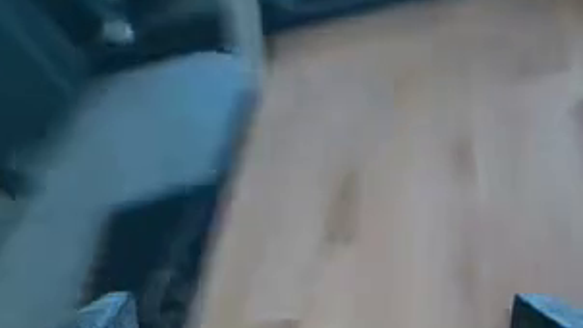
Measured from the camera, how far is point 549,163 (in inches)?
20.14

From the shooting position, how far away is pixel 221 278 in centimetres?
54.4

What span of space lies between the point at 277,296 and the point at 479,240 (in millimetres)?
166

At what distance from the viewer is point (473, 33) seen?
0.67 metres

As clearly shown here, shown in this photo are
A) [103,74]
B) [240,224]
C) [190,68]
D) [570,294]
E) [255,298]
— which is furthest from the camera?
[103,74]

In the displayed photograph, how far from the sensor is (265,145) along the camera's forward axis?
0.66m

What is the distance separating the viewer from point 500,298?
44.0cm

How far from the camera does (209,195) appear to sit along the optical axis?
633 millimetres

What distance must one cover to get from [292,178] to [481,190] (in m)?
0.18

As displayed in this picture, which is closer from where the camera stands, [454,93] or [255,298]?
[255,298]

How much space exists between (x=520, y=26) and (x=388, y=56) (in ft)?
0.44

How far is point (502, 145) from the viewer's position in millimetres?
543

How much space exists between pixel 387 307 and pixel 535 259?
112 millimetres

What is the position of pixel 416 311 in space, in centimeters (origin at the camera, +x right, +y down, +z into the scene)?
(9.0, 10.8, 45.5)

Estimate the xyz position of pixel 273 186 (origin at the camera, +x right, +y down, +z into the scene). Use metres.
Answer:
(-0.018, 0.023, 0.611)

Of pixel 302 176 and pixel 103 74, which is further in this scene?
pixel 103 74

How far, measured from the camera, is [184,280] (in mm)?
559

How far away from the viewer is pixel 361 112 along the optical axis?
0.64 meters

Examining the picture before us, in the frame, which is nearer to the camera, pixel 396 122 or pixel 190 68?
pixel 396 122

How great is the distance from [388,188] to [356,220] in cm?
4.3

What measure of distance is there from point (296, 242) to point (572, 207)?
22.1 cm

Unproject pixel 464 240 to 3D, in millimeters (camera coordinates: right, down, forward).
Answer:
(133, 60, 487)

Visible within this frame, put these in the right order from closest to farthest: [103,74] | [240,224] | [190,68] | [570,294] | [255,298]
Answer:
[570,294], [255,298], [240,224], [190,68], [103,74]
